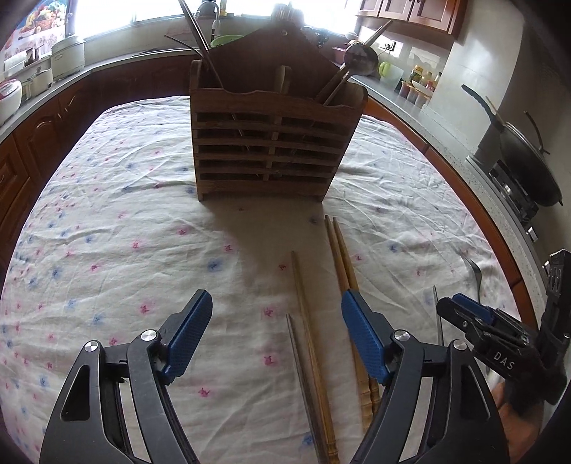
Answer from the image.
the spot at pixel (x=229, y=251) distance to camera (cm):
19
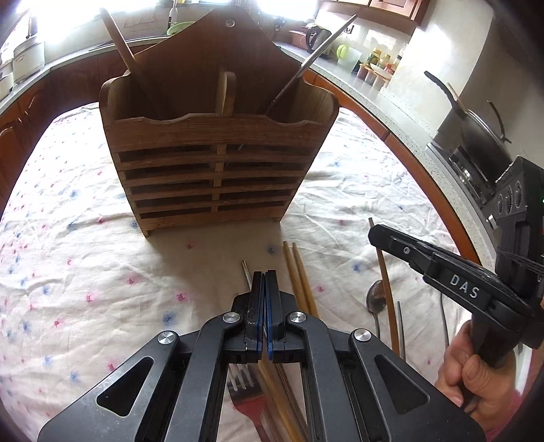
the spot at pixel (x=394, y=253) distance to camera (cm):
14
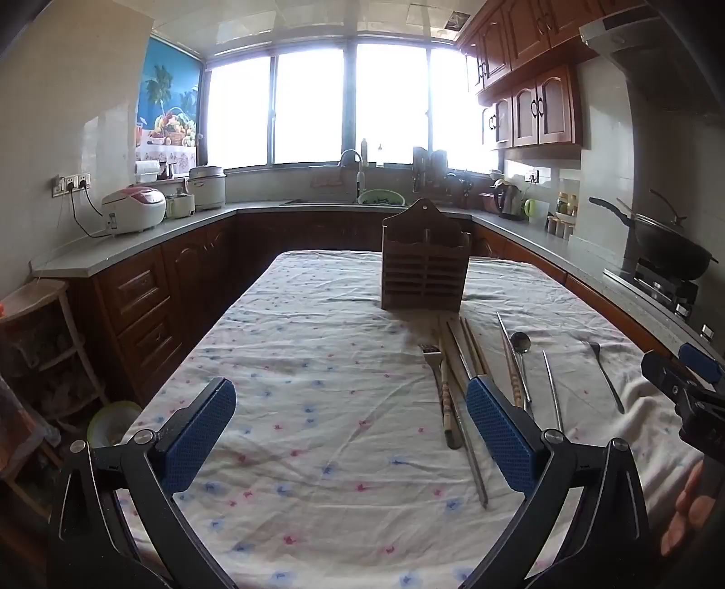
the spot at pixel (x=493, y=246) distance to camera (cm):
121
